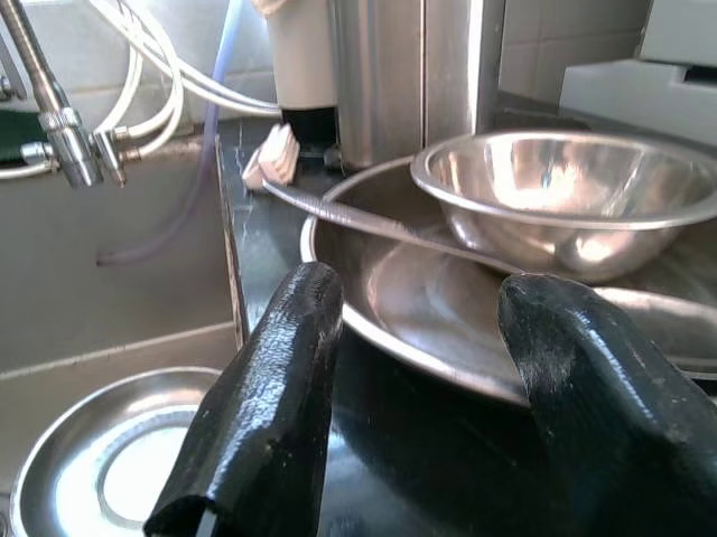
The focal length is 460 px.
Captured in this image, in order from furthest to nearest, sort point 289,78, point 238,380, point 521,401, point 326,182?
1. point 289,78
2. point 326,182
3. point 521,401
4. point 238,380

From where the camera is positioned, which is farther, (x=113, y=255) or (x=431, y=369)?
(x=113, y=255)

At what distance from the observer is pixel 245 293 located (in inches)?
7.89

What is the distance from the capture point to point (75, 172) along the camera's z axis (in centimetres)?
31.5

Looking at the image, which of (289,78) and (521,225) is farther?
(289,78)

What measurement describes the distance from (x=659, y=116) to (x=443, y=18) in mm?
270

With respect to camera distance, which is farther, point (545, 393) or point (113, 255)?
point (113, 255)

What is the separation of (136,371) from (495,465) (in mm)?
477

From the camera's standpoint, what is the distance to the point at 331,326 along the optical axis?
0.255 feet

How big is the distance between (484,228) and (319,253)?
2.63 inches

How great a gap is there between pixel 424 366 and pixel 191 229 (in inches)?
16.59

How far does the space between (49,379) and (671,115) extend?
69.6cm

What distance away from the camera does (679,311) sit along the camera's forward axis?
0.17 metres

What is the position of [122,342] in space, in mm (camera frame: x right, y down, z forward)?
(-278, 97, 528)

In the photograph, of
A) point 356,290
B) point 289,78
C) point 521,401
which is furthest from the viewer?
point 289,78

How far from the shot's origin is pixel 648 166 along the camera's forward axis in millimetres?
198

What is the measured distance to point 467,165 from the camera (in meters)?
0.22

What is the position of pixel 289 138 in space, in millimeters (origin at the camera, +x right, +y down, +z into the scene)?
(-51, -97, 345)

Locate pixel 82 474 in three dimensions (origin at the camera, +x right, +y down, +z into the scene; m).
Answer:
(-0.229, 0.179, 0.370)

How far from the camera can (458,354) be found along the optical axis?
0.514 feet

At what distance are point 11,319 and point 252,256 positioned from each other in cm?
40.8

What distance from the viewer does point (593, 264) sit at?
0.17m

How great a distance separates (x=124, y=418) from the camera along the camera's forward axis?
411mm
